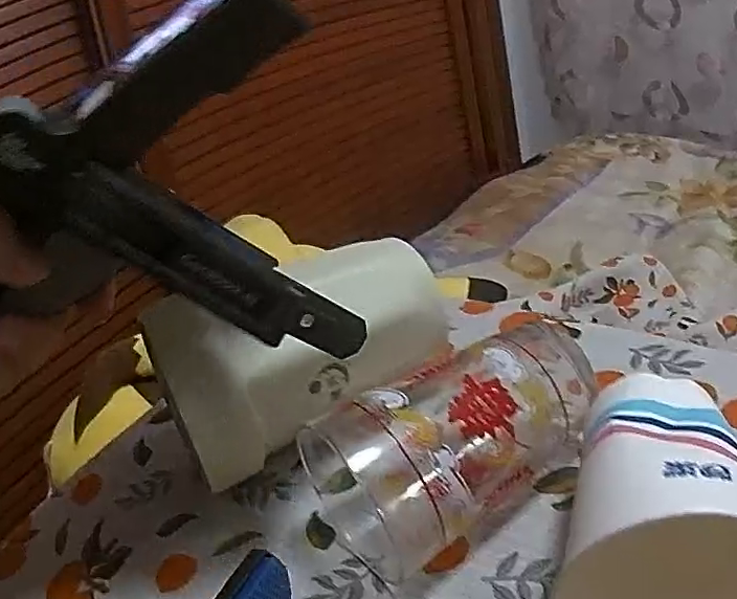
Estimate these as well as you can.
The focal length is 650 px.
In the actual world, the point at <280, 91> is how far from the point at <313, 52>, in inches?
4 in
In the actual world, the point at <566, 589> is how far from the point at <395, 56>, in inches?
44 in
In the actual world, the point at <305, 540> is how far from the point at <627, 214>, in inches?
37 in
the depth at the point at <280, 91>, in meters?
0.97 m
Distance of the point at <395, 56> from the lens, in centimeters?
113 cm
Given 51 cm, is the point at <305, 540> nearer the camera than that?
yes
